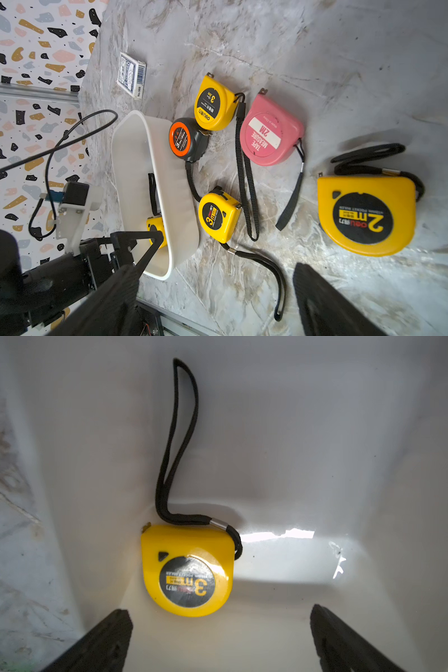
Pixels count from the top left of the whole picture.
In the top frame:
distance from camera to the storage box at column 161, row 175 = 265 millimeters.
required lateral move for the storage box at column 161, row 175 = Left.
